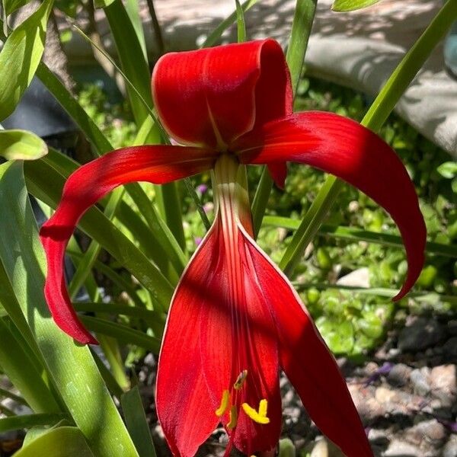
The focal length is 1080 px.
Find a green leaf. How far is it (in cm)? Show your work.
Position in the image: (99, 230)
Endpoints: (27, 163), (170, 295)
Apparent size = √((170 - 27)² + (295 - 163)²) = 195 px
Real size ≈ 6.8 cm
Distance from the camera = focal length × real size / apparent size = 1080 × 6.8 / 195 = 37.7 cm
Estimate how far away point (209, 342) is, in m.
0.343
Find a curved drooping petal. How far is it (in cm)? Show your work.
Position in the image: (90, 194)
Endpoints: (44, 292), (157, 145)
Apparent size = √((157 - 44)² + (292 - 145)²) = 185 px
Real size ≈ 5.6 cm
Distance from the camera = focal length × real size / apparent size = 1080 × 5.6 / 185 = 32.7 cm
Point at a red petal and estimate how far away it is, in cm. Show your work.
Position in the image: (240, 340)
Endpoints: (219, 214), (256, 452)
Apparent size = √((256 - 219)² + (452 - 214)²) = 241 px
Real size ≈ 7.7 cm
Distance from the camera = focal length × real size / apparent size = 1080 × 7.7 / 241 = 34.5 cm
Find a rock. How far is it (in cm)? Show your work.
Position in the image: (420, 334)
Endpoints: (398, 343), (442, 326)
Apparent size = √((442 - 398)² + (343 - 326)²) = 47 px
Real size ≈ 2.8 cm
Distance from the camera = focal length × real size / apparent size = 1080 × 2.8 / 47 = 64.3 cm
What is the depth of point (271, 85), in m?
0.331
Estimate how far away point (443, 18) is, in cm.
34.9
